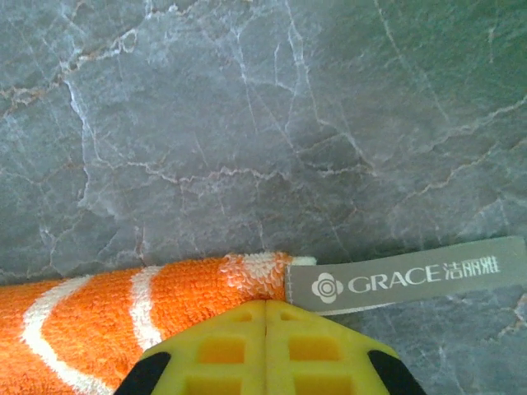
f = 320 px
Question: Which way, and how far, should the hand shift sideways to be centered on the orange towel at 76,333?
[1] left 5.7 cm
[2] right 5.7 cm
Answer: 1

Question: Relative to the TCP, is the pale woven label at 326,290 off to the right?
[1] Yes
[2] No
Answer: 1

